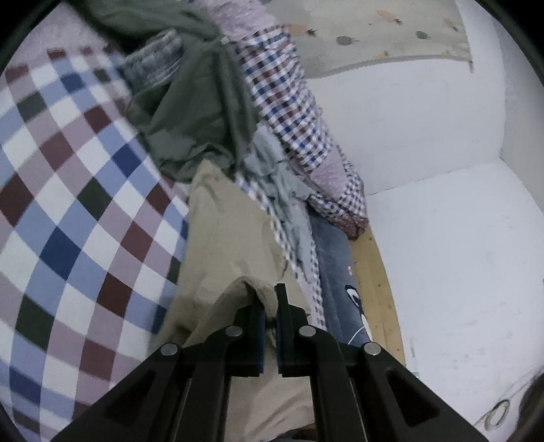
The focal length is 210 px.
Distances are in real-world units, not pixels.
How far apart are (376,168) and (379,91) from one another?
24.68 inches

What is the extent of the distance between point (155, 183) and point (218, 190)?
109 millimetres

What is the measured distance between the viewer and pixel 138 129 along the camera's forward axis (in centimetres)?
16.7

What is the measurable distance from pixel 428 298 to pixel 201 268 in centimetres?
136.7

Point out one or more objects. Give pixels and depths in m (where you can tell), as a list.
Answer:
- dark green garment [194, 112]: 0.222 m
- checked blanket [68, 211]
- small-check quilt [289, 109]: 0.715 m
- wooden bed rail [374, 289]: 1.141 m
- white wall [425, 136]: 1.149 m
- beige garment [224, 238]: 0.262 m

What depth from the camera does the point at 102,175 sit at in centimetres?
12.1

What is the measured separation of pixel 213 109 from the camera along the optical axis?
0.778 ft

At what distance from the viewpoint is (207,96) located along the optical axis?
0.716 feet

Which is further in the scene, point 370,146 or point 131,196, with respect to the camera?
point 370,146

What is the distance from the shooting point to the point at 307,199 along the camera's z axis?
44.03 inches

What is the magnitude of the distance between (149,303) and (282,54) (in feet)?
2.869

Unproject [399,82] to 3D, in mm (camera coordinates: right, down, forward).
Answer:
(860, -997, 880)

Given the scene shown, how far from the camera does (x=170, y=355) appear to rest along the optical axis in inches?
2.37

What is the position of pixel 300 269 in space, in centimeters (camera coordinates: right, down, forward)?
(11.1, 11.6, 69.1)

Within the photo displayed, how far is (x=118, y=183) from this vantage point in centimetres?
13.5

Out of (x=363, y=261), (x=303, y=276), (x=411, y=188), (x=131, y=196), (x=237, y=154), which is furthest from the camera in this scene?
(x=411, y=188)

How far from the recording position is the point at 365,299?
3.680 feet

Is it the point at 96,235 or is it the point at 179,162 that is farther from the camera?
the point at 179,162
